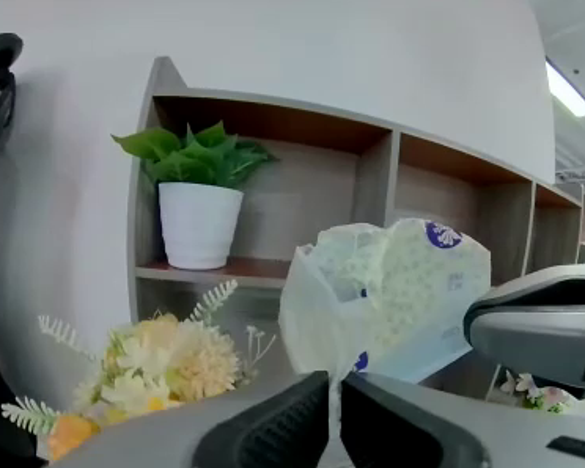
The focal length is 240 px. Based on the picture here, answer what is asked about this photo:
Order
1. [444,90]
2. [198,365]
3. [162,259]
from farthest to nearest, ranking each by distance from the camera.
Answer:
1. [444,90]
2. [162,259]
3. [198,365]

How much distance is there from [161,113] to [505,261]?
24.36 inches

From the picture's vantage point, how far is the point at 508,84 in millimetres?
427

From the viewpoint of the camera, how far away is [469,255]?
0.121 metres

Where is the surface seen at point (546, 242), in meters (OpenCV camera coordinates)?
(0.660, 0.005, 0.416)

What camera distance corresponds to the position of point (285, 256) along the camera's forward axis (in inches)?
15.98

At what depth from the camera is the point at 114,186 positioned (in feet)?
1.244

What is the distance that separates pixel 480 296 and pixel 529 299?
0.032 metres

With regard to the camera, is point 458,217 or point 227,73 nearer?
point 227,73

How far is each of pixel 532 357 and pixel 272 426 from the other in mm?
115

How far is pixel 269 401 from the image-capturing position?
0.073 metres

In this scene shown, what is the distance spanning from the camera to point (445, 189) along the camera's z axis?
421 millimetres

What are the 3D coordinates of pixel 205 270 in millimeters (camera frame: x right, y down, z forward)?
(-106, 43, 281)

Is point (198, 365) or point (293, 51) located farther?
point (293, 51)

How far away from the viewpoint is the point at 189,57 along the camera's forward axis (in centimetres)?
37.8

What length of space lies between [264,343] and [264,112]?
0.373m

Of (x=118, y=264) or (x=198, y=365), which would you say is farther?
(x=118, y=264)

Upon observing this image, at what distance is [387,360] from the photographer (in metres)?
0.113

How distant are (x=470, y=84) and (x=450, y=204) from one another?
31.1 centimetres

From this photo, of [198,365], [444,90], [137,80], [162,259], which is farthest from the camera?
[444,90]

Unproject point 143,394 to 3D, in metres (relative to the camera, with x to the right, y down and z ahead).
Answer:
(-0.080, 0.080, 0.099)

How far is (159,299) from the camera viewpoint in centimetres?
32.5

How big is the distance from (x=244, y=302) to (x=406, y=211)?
13.35 inches
